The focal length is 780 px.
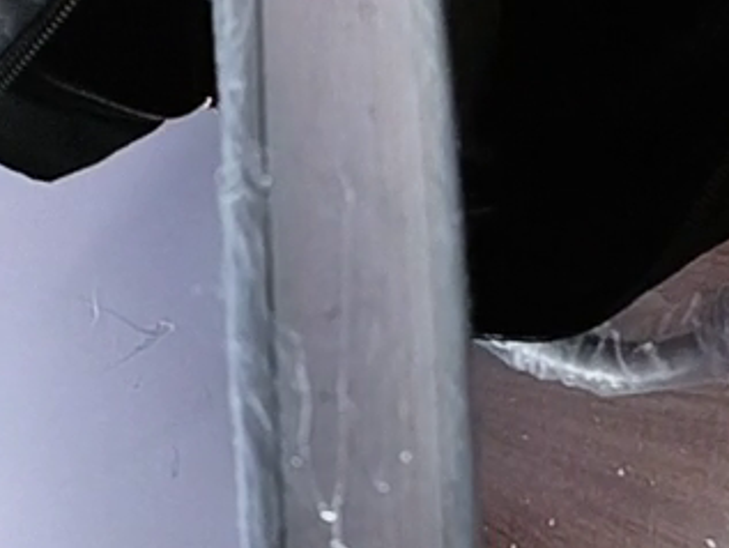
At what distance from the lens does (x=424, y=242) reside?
5.6 centimetres

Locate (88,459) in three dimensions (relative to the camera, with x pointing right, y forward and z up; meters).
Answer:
(-0.317, 0.835, -0.205)

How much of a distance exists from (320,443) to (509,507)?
1.319ft

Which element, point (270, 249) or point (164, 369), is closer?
point (270, 249)

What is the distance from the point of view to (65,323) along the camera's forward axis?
823 millimetres

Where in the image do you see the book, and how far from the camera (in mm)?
(348, 397), 54 mm

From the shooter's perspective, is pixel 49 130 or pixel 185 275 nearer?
pixel 49 130

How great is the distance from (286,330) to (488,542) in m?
0.44

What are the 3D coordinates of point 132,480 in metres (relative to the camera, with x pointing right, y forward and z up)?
(-0.271, 0.855, -0.234)

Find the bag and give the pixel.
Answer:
(647,54)

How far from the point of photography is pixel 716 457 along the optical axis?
0.27 meters

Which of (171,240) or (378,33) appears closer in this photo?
(378,33)

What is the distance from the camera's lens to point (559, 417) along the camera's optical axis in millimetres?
370

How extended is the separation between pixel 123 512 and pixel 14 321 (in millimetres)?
254

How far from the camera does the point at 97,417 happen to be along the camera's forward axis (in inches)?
33.01

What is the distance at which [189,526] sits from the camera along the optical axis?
2.893 ft

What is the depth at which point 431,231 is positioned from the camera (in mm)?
56

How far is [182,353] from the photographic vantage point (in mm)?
870
